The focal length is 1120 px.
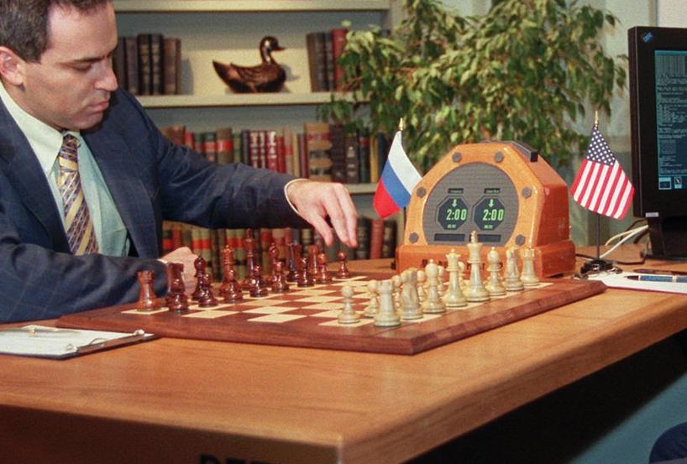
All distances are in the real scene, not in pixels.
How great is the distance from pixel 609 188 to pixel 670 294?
451mm

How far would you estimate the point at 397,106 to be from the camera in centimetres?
439

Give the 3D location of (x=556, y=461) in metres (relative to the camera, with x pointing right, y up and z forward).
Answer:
(0.49, -0.53, 2.53)

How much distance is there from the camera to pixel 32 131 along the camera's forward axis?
2.39m

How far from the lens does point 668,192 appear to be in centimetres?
231

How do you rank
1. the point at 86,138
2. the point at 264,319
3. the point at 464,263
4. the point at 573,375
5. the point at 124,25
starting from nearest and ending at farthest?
the point at 573,375 < the point at 264,319 < the point at 464,263 < the point at 86,138 < the point at 124,25

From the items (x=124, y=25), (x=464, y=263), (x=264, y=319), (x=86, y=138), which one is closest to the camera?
(x=264, y=319)

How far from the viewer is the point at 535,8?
164 inches

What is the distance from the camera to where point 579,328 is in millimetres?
1592

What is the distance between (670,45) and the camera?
7.51 feet

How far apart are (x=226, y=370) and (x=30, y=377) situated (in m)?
0.24

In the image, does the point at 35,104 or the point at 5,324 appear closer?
the point at 5,324

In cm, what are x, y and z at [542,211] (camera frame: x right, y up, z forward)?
(38, 4, 210)

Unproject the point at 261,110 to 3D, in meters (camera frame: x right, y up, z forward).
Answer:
(-0.37, 0.56, 5.33)

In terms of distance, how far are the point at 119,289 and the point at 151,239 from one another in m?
0.56

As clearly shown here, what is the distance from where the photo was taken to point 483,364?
1353 mm

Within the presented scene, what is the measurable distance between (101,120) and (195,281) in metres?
0.65

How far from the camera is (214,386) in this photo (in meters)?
1.34

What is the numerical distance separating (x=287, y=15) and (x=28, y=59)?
314 cm

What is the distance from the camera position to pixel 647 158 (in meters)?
2.28

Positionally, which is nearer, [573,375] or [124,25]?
[573,375]

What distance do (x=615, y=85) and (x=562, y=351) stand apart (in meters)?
3.28

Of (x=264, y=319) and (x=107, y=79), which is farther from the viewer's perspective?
(x=107, y=79)
